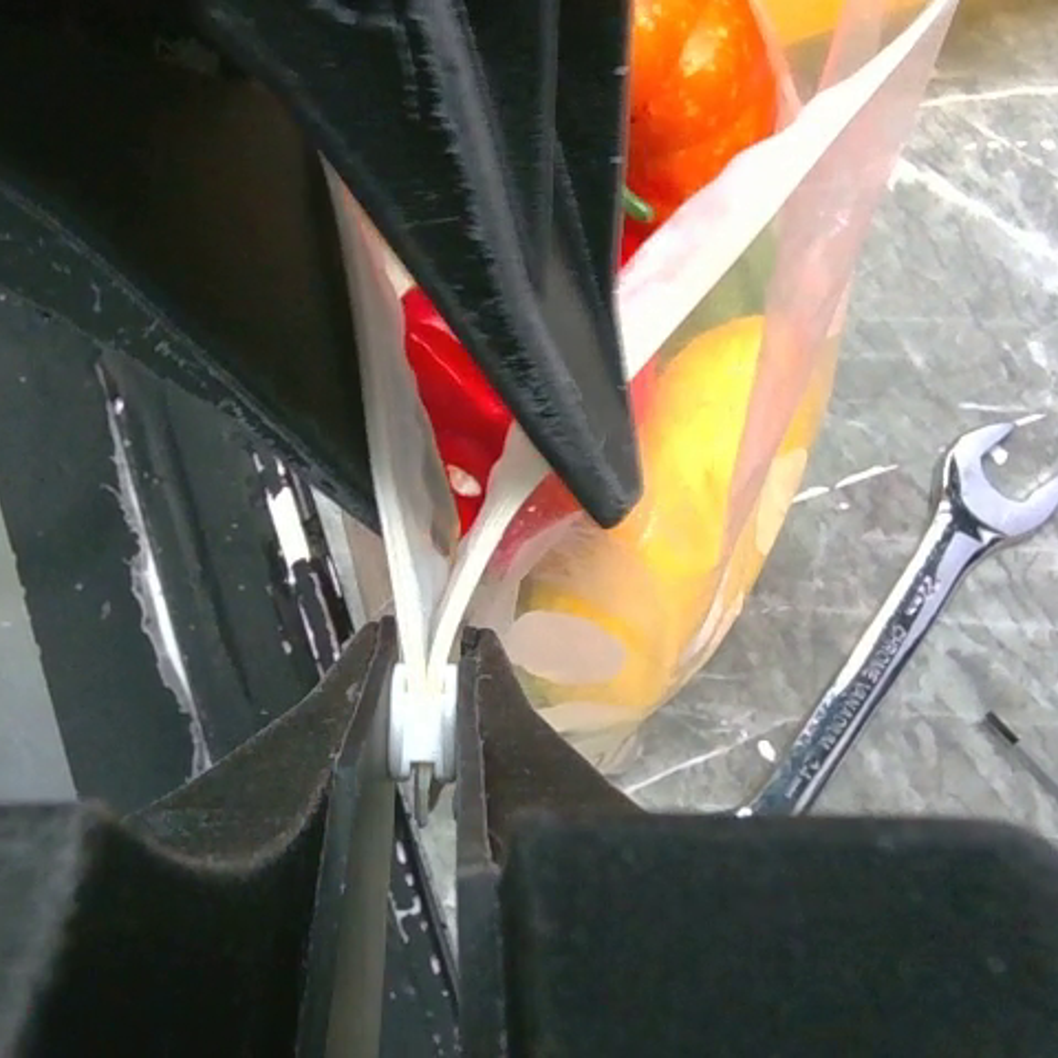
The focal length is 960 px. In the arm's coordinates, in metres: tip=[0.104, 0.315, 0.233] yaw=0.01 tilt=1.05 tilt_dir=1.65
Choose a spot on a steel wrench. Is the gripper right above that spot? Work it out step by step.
Steel wrench: pixel (977, 519)
Spot straight below the gripper: (429, 644)
Gap right in the picture ≈ 0.168 m
Gap up in the picture ≈ 0.055 m
Picture right, in the arm's axes = (cos(yaw), sin(yaw)) = (cos(0.01), sin(0.01)) = (1.000, 0.010)
Picture up, in the arm's axes = (-sin(yaw), cos(yaw)) = (-0.010, 1.000)
Move = gap right * picture right + gap up * picture up = 0.168 * (1.000, 0.010) + 0.055 * (-0.010, 1.000) = (0.167, 0.057) m
Target = tip + move = (0.104, 0.315) + (0.167, 0.057) = (0.271, 0.372) m
Distance to move = sqrt(0.167^2 + 0.057^2) = 0.176 m
Lined up (within 0.02 m)? 0.176 >= 0.02, so no
